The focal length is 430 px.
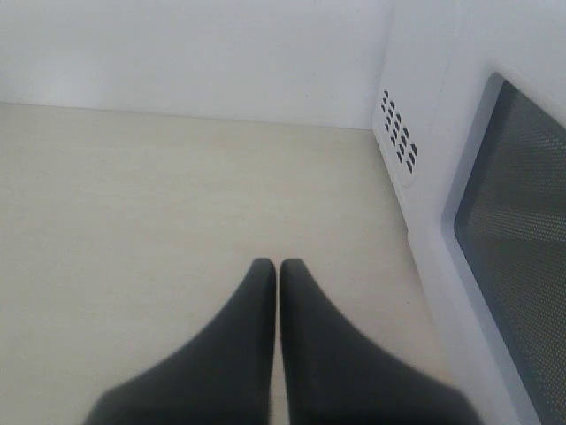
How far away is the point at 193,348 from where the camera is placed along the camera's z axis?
0.071m

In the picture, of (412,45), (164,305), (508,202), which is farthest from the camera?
(412,45)

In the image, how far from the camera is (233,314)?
8.3 cm

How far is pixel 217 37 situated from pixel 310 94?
0.156m

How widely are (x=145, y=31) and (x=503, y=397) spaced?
0.587 m

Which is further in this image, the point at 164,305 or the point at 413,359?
the point at 164,305

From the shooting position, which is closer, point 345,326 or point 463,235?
point 345,326

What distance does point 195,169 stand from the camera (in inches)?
21.84

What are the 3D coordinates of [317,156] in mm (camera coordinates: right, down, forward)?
(51, -51, 602)

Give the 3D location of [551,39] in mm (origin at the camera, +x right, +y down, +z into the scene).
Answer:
(139, -79, 227)

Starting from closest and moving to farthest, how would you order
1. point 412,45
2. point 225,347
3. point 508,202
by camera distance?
point 225,347
point 508,202
point 412,45

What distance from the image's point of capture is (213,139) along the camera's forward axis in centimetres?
63.0

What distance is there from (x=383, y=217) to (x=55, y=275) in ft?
1.087

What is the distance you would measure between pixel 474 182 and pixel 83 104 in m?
0.586

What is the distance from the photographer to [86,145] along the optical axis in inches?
23.28

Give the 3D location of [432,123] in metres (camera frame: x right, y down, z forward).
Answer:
(0.137, -0.063, 0.399)

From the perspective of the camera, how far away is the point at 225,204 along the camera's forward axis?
49.0 centimetres

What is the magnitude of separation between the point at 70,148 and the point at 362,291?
1.401 ft

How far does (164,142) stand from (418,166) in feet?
1.170

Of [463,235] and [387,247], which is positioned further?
[387,247]

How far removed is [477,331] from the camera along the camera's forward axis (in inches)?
10.73

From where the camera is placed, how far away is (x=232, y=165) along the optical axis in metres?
0.568

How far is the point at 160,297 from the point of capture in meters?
0.370
